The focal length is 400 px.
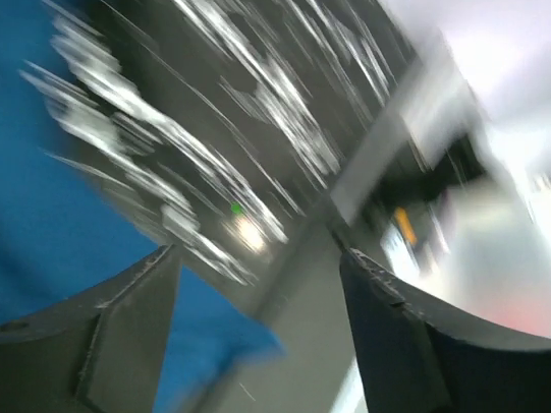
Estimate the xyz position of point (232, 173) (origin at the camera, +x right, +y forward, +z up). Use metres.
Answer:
(-0.042, 0.387, 0.032)

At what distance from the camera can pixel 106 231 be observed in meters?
0.310

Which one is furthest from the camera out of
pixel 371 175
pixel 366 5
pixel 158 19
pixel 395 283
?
pixel 366 5

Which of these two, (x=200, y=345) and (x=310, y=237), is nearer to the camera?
(x=200, y=345)

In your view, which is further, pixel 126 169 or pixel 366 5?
pixel 366 5

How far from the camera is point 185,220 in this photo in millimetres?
351

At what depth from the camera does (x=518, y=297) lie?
0.609 meters

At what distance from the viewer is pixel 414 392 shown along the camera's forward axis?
0.082m

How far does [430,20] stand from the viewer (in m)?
0.615

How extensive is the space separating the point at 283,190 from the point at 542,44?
0.448 metres

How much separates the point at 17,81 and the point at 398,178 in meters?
0.425

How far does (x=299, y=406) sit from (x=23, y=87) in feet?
1.191

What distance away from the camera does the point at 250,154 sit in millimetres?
403

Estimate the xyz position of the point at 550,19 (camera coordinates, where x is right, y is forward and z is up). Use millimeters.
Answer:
(369, 539, 251)

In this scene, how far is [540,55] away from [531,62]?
14mm

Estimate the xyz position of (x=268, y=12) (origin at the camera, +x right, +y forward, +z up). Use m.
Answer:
(-0.008, 0.457, 0.224)

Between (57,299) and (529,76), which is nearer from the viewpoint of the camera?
(57,299)

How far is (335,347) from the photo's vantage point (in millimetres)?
409

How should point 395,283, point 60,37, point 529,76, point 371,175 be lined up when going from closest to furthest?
point 395,283
point 60,37
point 371,175
point 529,76

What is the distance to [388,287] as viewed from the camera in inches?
4.12

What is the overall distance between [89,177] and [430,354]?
0.994 ft

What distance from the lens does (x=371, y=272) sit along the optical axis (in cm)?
11.8

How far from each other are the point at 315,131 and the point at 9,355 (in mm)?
429
